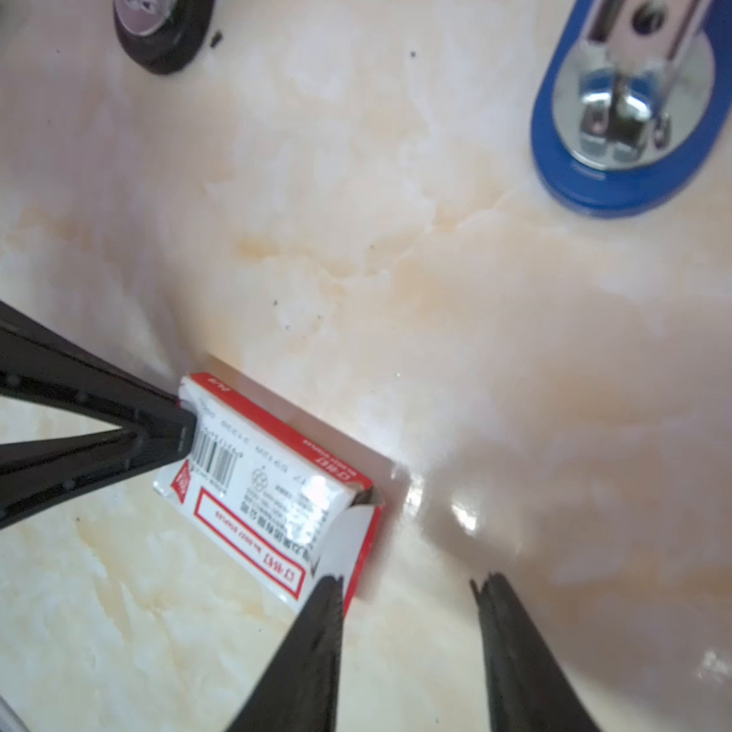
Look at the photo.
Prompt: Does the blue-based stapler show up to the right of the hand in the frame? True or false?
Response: true

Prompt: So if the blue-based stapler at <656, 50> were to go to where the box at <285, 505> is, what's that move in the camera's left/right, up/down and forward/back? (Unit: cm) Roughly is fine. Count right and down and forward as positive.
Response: -7, +8, +5

